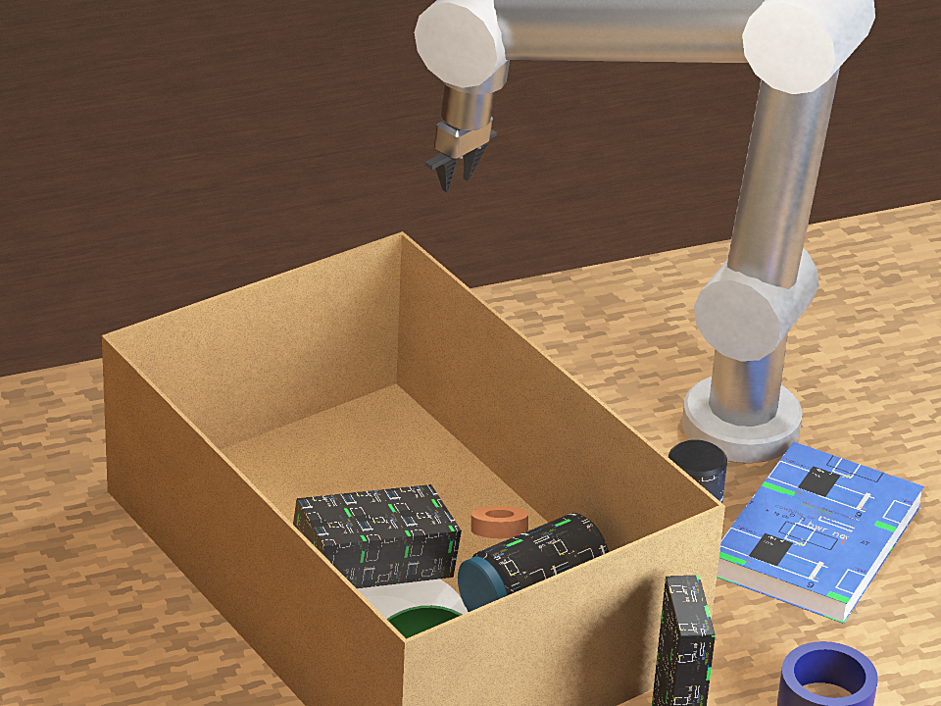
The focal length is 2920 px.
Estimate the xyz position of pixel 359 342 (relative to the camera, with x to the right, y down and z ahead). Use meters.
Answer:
(-0.132, -0.012, 3.463)

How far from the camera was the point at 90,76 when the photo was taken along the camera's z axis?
565.4cm

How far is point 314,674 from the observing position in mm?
3032

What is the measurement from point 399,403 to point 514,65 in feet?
7.701

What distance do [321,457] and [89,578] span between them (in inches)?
13.16

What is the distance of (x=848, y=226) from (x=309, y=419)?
834 millimetres

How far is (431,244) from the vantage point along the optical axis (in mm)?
5234

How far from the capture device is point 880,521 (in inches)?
130.76

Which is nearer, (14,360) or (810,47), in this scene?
(810,47)

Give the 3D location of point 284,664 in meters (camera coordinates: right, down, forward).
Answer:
(-0.196, 0.329, 3.087)

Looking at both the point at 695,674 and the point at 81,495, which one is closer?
the point at 695,674

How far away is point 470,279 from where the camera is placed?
16.892 feet

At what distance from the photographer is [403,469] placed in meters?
3.404

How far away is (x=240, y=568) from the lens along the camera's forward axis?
10.185 ft

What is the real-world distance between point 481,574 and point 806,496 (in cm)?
43.9

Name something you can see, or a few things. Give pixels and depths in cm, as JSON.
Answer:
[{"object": "book", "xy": [817, 531], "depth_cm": 330.1}]

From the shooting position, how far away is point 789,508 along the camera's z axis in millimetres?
3333

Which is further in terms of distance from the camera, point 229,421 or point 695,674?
point 229,421
